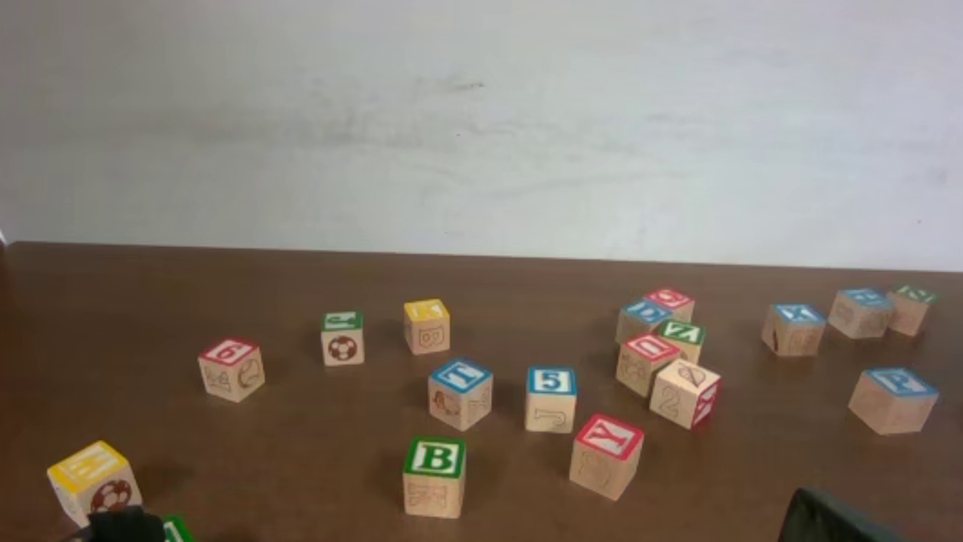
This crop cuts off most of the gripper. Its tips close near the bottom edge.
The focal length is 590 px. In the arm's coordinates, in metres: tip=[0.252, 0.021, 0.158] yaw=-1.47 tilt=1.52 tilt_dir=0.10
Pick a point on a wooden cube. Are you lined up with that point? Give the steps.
Wooden cube: at (894, 397)
Where the gripper would land if lowered vertically: below the image
Gap right in the image: about 0.276 m
Gap up in the image: about 0.230 m
Image right, in the arm's axes = (cos(yaw), sin(yaw)) = (cos(-1.47), sin(-1.47)) = (0.101, -0.995)
Image up, in the arm's axes = (-sin(yaw), cos(yaw)) = (0.995, 0.101)
Move = gap right * image right + gap up * image up = 0.276 * (0.101, -0.995) + 0.230 * (0.995, 0.101) = (0.257, -0.251) m
Goal = tip + move = (0.252, 0.021) + (0.257, -0.251) = (0.509, -0.230) m
Distance to move = sqrt(0.257^2 + (-0.251)^2) = 0.359 m
Lined up (within 0.02 m)? 0.359 >= 0.02, so no
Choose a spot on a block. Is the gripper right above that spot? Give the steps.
Block: at (93, 479)
Where the gripper would land if lowered vertically: below the image
Gap right in the image: about -0.183 m
Gap up in the image: about 0.156 m
Image right, in the arm's axes = (cos(yaw), sin(yaw)) = (cos(-1.47), sin(-1.47)) = (0.101, -0.995)
Image up, in the arm's axes = (-sin(yaw), cos(yaw)) = (0.995, 0.101)
Move = gap right * image right + gap up * image up = -0.183 * (0.101, -0.995) + 0.156 * (0.995, 0.101) = (0.137, 0.198) m
Goal = tip + move = (0.252, 0.021) + (0.137, 0.198) = (0.389, 0.219) m
Distance to move = sqrt(0.137^2 + 0.198^2) = 0.241 m
Lined up (within 0.02 m)? 0.241 >= 0.02, so no
